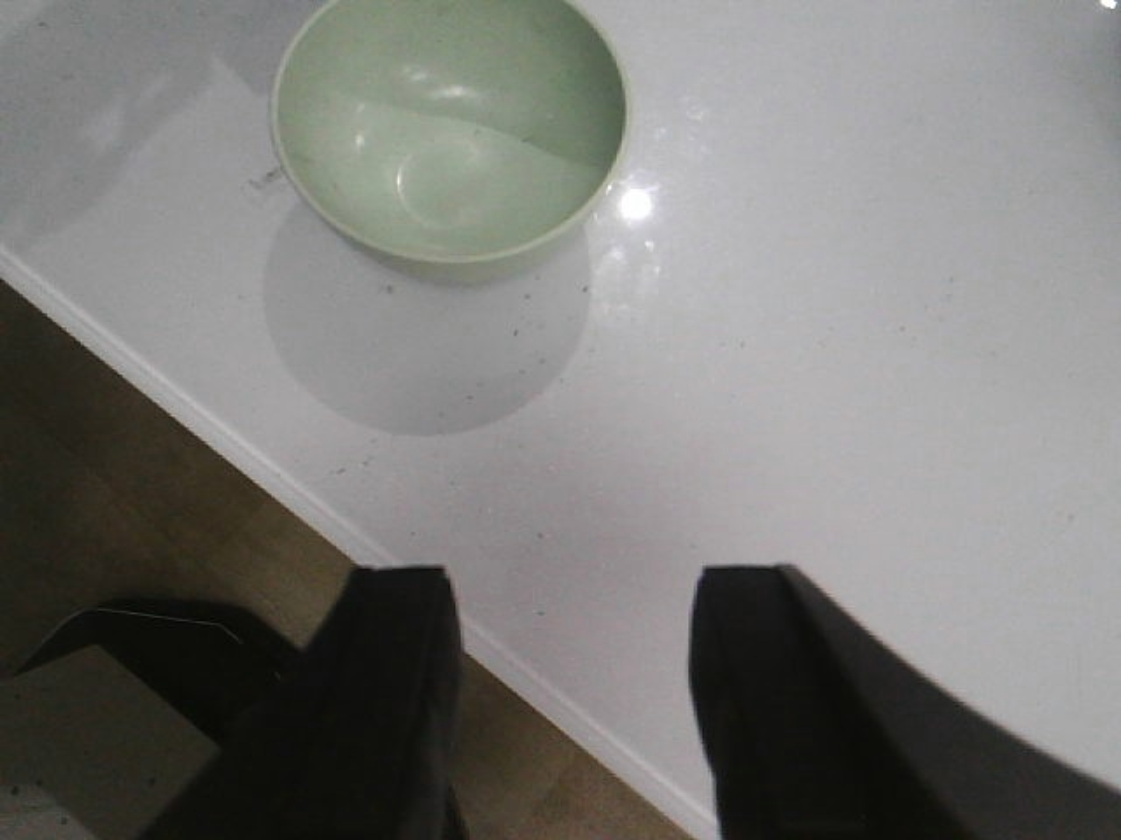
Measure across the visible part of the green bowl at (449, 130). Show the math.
True size ≈ 12.7 cm
Edges: (274, 138), (622, 138)
Size in pixels = 622 − 274 = 348 px
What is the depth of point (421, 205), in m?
0.37
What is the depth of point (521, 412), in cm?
34.8
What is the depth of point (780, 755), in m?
0.08
